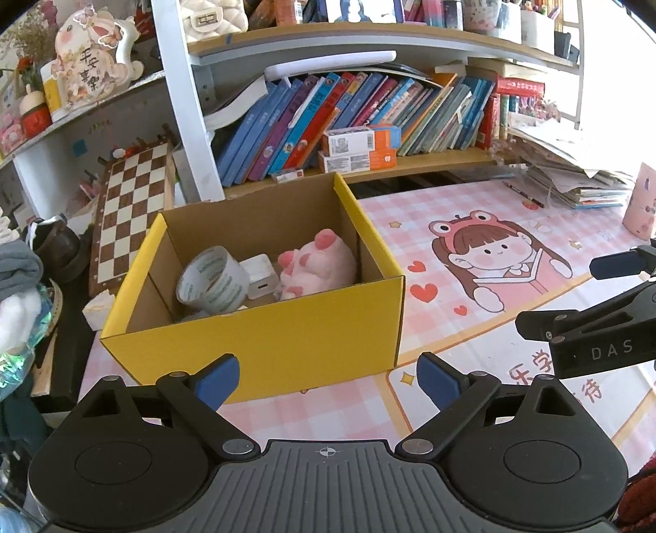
Is it the case that the surface at (188, 138) is closer to the camera than the surface at (463, 115)?
(1) Yes
(2) No
(1)
please estimate depth for the surface at (246, 399)
(1) 10.5 inches
(2) 17.8 inches
(1)
the camera and the surface at (358, 175) more than 50 inches apart?
(1) No
(2) Yes
(1)
Which is farther away in this picture, the surface at (386, 358) or the surface at (376, 174)?
(1) the surface at (376, 174)
(2) the surface at (386, 358)
(1)
The surface at (528, 418) is less than 1 inch from camera, true?
(1) No
(2) Yes
(1)
Measure how far the surface at (188, 138) and the surface at (386, 358) are from each other.
(1) 9.5 inches
(2) 3.2 inches
(3) 5.5 inches
(4) 16.6 inches
(4)
The surface at (463, 115) to the surface at (246, 399), how far?
(1) 27.6 inches
(2) 13.2 inches
(3) 120.7 inches
(4) 57.7 inches
(1)
How far off is the surface at (376, 174) from the surface at (528, 418)?
(1) 7.7 inches
(2) 4.6 inches
(3) 21.6 inches
(4) 12.9 inches
(3)
